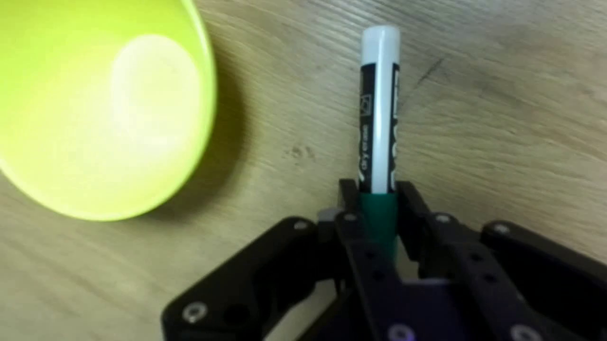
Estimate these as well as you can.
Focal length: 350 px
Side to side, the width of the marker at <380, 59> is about 1.6cm.
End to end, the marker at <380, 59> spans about 7.6cm.
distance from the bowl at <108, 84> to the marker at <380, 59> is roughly 21.9cm
